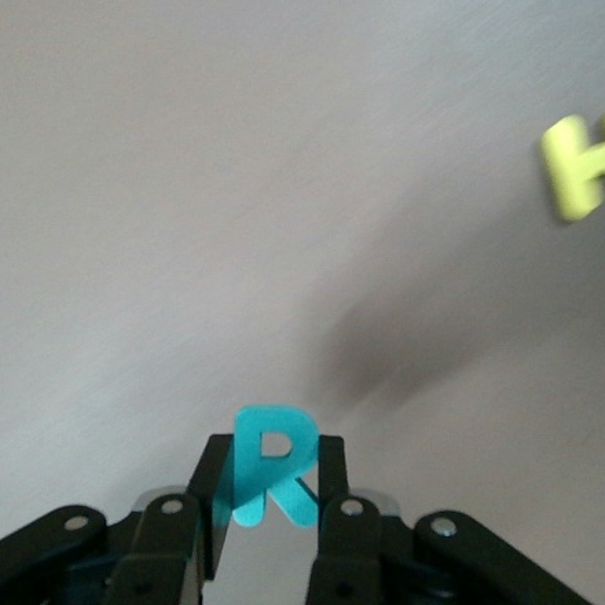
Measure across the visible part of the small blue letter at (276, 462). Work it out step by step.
Actual span ≈ 2.5 cm
Endpoints: (276, 406), (276, 501)
Span in pixels = 501 - 406 = 95 px
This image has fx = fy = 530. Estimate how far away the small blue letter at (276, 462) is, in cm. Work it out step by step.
Distance from the camera = focal length · actual span / span in pixels = 530 · 2.5 / 95 = 13.9 cm
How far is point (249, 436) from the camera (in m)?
0.148
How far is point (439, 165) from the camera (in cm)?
18.6
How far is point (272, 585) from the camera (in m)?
0.218
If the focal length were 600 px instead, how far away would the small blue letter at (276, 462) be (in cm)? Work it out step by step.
Distance from the camera = focal length · actual span / span in pixels = 600 · 2.5 / 95 = 15.8 cm
